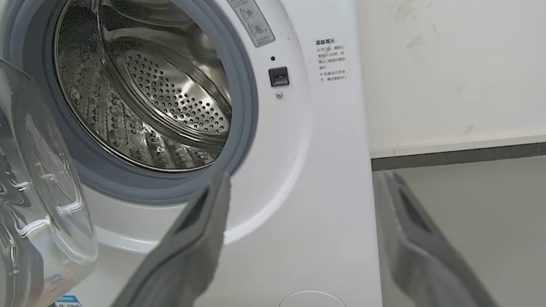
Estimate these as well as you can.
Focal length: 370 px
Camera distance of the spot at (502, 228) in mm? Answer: 824
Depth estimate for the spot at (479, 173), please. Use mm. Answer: 1030
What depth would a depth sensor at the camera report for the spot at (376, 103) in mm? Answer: 1020
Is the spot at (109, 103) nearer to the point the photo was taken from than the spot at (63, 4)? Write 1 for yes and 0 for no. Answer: 0
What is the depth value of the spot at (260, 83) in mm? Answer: 466
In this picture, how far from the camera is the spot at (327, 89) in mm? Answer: 434
